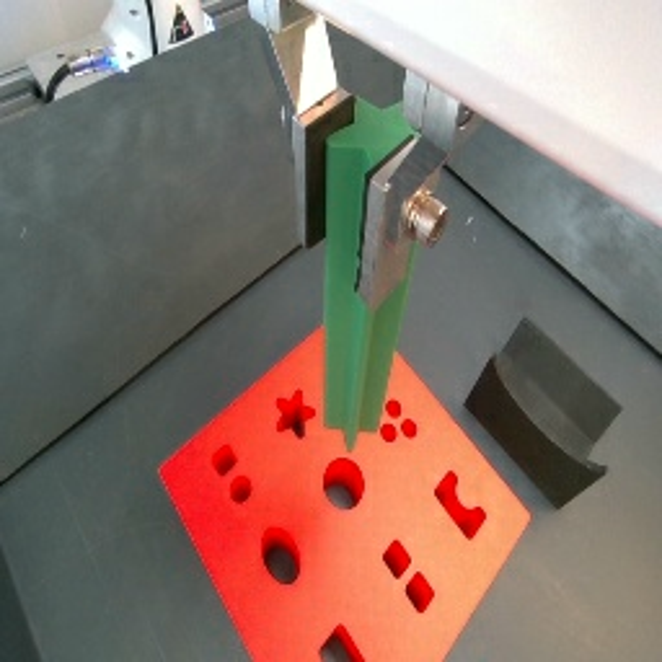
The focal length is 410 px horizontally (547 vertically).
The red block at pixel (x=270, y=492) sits 34.3 cm from the camera.
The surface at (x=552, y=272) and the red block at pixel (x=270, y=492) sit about 44.4 cm from each other.
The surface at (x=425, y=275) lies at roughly 53.0 cm from the camera.
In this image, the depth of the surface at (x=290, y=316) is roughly 48.6 cm.
